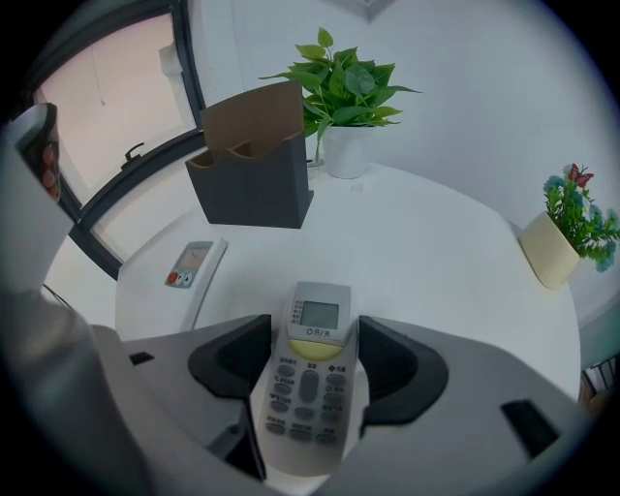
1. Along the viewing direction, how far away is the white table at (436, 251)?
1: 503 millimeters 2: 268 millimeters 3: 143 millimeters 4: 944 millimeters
3: 143 millimeters
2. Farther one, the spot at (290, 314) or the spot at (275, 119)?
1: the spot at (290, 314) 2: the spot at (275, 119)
2: the spot at (275, 119)
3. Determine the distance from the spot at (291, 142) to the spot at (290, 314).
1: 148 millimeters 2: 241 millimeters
1: 148 millimeters
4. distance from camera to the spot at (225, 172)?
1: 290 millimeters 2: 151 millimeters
2: 151 millimeters
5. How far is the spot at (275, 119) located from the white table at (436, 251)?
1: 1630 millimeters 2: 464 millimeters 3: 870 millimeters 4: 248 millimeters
4: 248 millimeters
